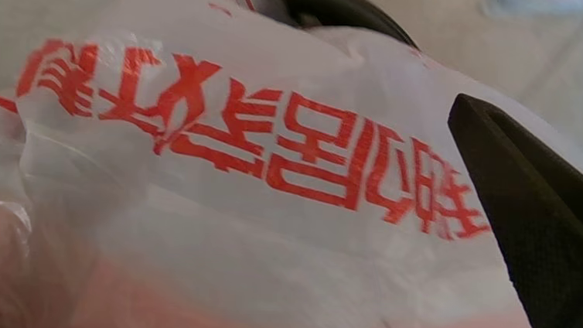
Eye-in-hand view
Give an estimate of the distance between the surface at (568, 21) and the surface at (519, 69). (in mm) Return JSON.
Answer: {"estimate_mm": 64}
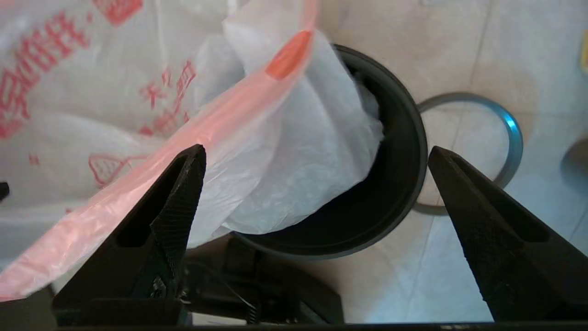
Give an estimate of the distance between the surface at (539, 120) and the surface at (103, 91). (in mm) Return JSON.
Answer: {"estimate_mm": 804}
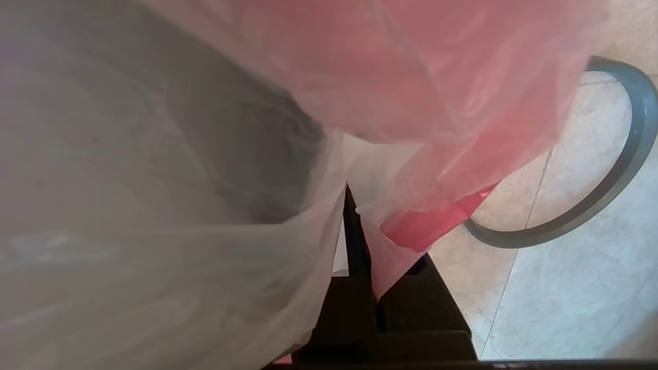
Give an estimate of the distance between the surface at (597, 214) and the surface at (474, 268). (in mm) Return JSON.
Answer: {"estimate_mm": 212}
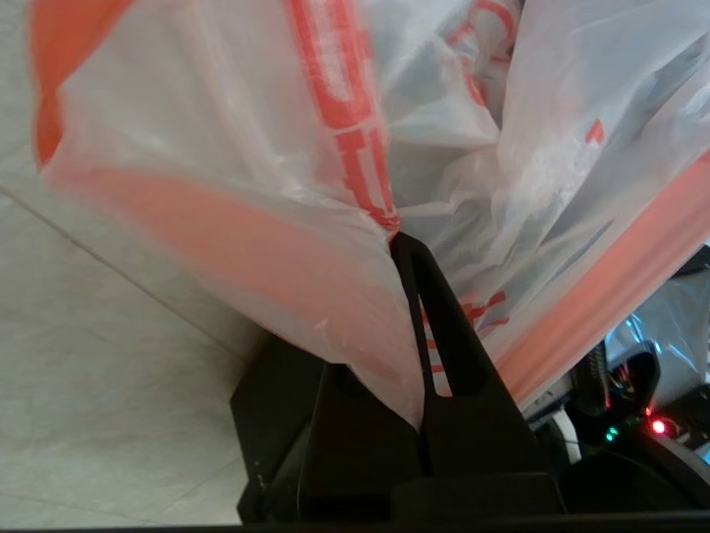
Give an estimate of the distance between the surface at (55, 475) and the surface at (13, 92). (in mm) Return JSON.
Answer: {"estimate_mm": 442}
